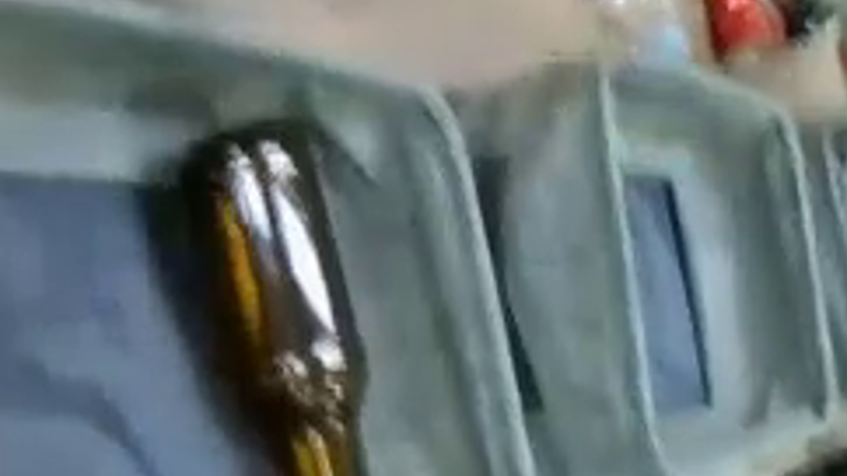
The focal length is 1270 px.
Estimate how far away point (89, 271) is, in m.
0.463
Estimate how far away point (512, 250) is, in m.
0.604
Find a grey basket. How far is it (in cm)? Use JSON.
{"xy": [71, 92], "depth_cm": 45.4}
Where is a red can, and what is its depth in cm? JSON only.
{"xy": [740, 15], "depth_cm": 98.0}
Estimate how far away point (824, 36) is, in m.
1.220
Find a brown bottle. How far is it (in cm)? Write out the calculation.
Pixel: (260, 208)
Edge pixels: (242, 375), (357, 347)
Apparent span = √((357 - 242)² + (375 - 347)²) = 118 px
True span ≈ 4.8 cm
Distance from the camera = focal length · true span / apparent span = 1270 · 4.8 / 118 = 51.7 cm
